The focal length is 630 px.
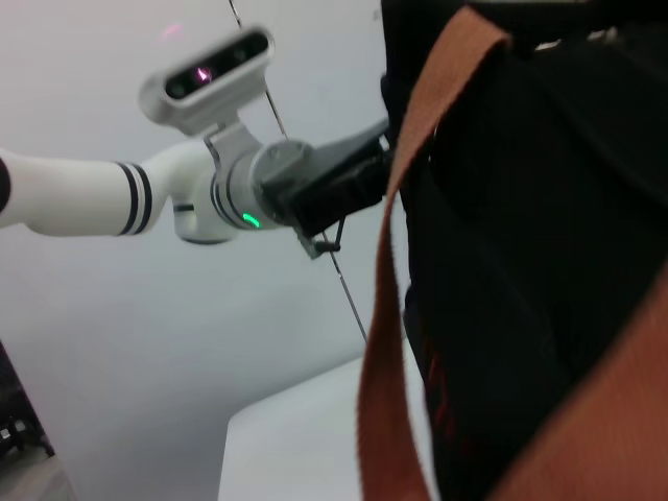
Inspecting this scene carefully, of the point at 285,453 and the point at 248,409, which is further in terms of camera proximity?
the point at 248,409

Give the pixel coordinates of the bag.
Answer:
[543, 209]

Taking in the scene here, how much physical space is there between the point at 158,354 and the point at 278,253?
18.7cm

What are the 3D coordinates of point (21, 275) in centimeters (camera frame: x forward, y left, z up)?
(72.5, 36.3, -2.6)

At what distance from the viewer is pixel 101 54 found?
2.318 ft

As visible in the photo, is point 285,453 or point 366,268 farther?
point 366,268

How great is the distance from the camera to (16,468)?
149.64 inches

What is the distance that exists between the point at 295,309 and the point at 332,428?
18.8 cm

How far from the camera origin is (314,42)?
0.738 m

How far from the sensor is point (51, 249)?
727 mm

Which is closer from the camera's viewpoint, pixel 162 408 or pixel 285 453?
pixel 285 453

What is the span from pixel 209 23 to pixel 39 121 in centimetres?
21.7

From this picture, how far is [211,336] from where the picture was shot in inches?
30.14

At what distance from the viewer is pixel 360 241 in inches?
30.55

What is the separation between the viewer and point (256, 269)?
0.764 metres

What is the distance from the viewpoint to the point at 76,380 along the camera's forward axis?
74.8cm

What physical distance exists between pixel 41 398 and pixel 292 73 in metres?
0.479

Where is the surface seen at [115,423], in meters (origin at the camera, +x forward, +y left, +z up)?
(0.760, 0.269, -0.204)
